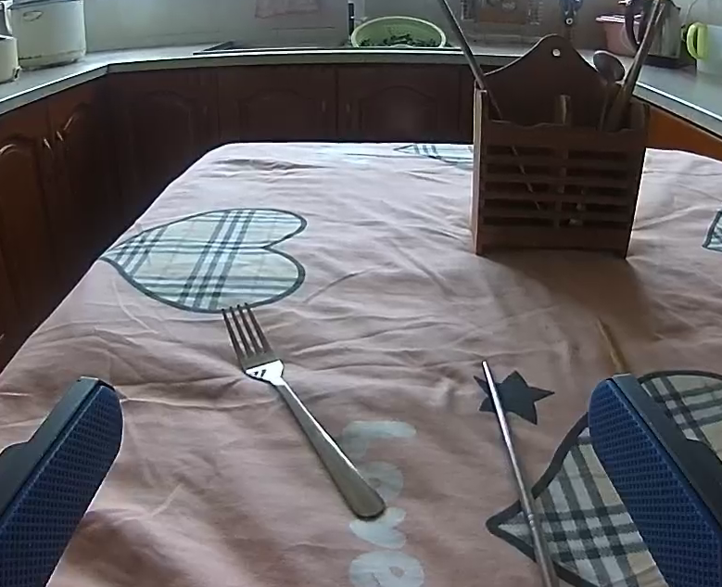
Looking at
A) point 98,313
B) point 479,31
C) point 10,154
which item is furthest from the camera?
point 479,31

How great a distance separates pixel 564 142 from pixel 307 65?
1.33 meters

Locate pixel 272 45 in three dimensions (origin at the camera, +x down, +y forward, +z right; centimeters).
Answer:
(-102.0, 221.3, -36.7)

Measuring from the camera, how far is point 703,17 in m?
1.76

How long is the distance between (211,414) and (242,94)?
60.41 inches

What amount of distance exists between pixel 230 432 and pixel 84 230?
5.150 feet

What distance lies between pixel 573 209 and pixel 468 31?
5.980 ft

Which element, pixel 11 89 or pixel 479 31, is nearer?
pixel 11 89

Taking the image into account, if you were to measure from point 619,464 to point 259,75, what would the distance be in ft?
5.68

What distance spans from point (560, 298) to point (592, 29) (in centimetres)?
208.8

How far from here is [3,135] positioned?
1167mm

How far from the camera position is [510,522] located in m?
0.26

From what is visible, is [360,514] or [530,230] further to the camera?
[530,230]

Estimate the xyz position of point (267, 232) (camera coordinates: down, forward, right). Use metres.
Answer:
(-0.059, 0.553, -0.091)

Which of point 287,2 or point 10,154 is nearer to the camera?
point 10,154

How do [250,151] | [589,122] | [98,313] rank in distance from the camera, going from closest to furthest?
[98,313] < [589,122] < [250,151]

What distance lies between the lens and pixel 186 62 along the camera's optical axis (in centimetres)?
162.0

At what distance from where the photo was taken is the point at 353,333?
0.40m

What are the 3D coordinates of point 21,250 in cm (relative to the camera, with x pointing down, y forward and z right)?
(-8.5, 130.4, -87.7)

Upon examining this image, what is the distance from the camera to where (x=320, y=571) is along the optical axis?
0.23m

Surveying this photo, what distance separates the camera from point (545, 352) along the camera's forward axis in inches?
14.60

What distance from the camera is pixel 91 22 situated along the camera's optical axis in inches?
85.54

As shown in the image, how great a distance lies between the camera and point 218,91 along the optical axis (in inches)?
65.76
